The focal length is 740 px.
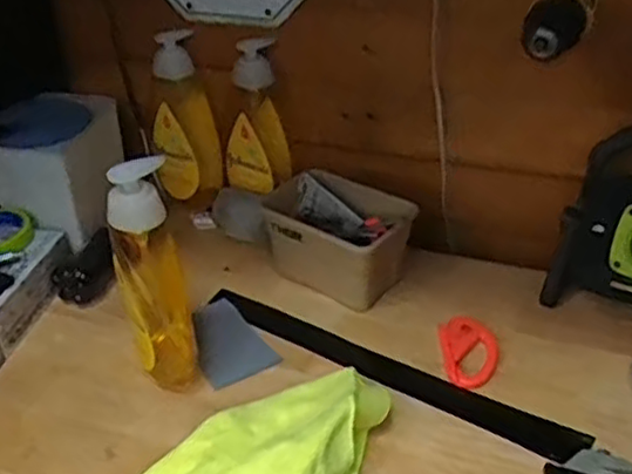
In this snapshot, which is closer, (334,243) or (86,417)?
(86,417)

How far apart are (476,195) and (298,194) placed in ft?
0.719

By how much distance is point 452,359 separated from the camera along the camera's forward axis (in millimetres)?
745

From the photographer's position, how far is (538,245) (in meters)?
0.914

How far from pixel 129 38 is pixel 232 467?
60.4 cm

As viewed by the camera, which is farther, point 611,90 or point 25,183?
point 25,183

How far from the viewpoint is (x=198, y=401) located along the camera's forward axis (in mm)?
724

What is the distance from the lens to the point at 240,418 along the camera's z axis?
2.163 ft

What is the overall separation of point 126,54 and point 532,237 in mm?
578

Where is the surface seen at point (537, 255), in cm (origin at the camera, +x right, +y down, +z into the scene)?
(27.7, 2.3, 92.5)

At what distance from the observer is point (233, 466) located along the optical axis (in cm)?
61.1

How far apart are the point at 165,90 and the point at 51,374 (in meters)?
0.392

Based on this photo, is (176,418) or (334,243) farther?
(334,243)

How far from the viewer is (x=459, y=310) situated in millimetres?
802

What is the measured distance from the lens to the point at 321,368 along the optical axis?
29.56 inches

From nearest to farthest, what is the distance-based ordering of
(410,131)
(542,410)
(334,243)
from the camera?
(542,410) < (334,243) < (410,131)

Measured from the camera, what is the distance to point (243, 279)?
87.0 centimetres

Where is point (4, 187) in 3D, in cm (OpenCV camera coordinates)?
(-36.8, -5.9, 86.3)

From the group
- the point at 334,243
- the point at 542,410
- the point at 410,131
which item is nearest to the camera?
the point at 542,410

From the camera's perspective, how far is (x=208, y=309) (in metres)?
0.818

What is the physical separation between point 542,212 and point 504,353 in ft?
0.676

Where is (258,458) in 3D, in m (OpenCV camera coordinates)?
(-0.047, 0.182, 0.600)

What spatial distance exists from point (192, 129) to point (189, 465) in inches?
18.89
